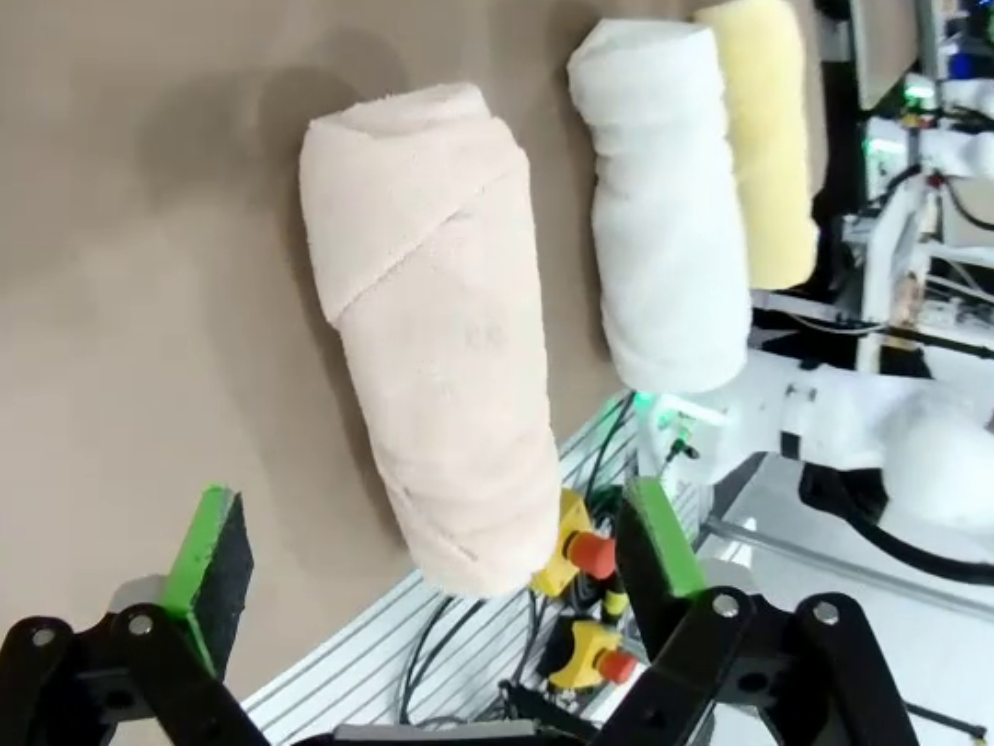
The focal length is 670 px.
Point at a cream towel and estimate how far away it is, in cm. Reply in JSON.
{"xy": [413, 179], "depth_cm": 20.1}
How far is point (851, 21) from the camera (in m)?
1.172
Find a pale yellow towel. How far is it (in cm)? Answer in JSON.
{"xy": [757, 28], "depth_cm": 38.1}
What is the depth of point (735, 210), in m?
0.333
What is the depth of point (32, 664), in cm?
7.9
